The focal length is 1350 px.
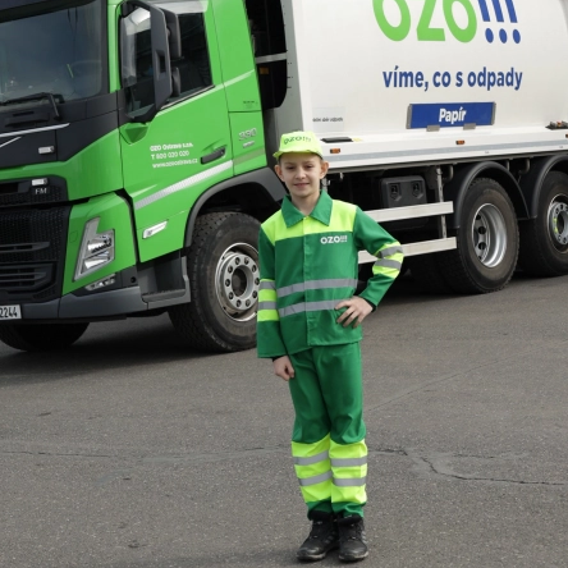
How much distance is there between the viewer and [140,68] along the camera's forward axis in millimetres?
9895

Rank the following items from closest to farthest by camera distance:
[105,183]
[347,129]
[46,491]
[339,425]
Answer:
1. [339,425]
2. [46,491]
3. [105,183]
4. [347,129]

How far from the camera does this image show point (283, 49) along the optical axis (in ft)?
36.6

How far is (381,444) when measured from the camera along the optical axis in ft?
22.2

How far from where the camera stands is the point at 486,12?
13.3 m

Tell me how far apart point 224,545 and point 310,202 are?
1.38 meters

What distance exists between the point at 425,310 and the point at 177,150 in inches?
128

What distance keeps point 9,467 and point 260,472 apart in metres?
1.46

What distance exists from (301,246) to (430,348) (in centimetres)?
475

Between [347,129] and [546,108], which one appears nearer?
[347,129]

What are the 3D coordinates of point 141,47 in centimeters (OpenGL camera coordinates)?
(-106, 175, -991)

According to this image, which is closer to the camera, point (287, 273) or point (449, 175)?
point (287, 273)

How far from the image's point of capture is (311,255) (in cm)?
517

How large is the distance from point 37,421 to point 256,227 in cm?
314

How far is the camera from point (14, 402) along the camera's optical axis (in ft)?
30.1

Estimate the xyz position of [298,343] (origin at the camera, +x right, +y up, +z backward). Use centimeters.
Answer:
(6, -23, -515)

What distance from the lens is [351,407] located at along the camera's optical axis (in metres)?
5.12

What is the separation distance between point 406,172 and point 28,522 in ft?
24.3

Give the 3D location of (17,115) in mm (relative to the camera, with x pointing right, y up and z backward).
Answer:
(-1992, 1256, -10009)

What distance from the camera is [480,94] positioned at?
13.2 m

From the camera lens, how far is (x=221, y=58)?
10.6m

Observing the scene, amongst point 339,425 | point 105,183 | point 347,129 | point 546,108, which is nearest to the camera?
point 339,425

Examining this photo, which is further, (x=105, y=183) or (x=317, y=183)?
(x=105, y=183)
